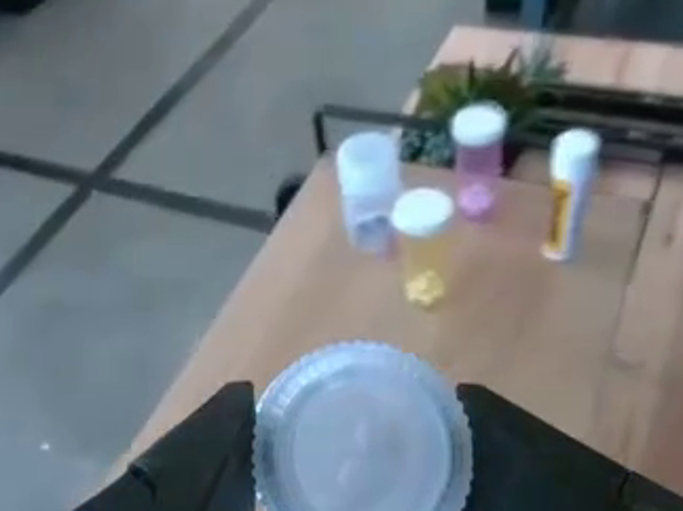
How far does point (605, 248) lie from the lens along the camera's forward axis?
366 mm

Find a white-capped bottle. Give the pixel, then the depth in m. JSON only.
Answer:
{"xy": [360, 450], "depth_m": 0.091}

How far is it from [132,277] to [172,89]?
0.916 m

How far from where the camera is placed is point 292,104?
2.261 m

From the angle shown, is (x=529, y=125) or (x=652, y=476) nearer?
(x=652, y=476)

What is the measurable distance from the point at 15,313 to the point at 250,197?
711mm

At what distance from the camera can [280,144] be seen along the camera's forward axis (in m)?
2.116

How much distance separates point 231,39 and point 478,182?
2.423m

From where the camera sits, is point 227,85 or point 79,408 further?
point 227,85

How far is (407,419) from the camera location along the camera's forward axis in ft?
0.303

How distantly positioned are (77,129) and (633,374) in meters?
2.239

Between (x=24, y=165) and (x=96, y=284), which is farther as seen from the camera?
(x=24, y=165)

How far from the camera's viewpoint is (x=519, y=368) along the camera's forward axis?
1.061 feet

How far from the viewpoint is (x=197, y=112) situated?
90.82 inches

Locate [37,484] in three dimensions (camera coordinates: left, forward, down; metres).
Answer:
(0.650, 1.395, 0.489)

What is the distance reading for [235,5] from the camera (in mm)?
2825

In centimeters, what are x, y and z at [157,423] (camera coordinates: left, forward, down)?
(9.2, 33.2, 8.4)

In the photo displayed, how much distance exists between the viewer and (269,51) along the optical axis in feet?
8.253

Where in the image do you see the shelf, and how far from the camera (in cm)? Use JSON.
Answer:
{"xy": [552, 315], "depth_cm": 34.1}
